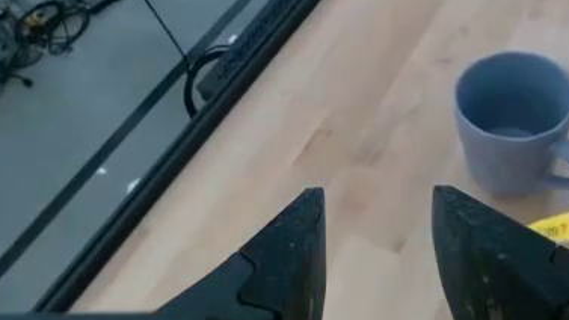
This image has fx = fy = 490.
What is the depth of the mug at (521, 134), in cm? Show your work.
Real size ≈ 11.6 cm
Endpoints: (505, 53), (534, 192)
Size in the image = √((534 − 505)² + (192 − 53)²) = 142 px
Depth = focal length × real size ÷ size in the image = 490 × 11.6 ÷ 142 = 40.0 cm
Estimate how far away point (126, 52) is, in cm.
227.6
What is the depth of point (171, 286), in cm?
44.7
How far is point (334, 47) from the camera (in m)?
0.59
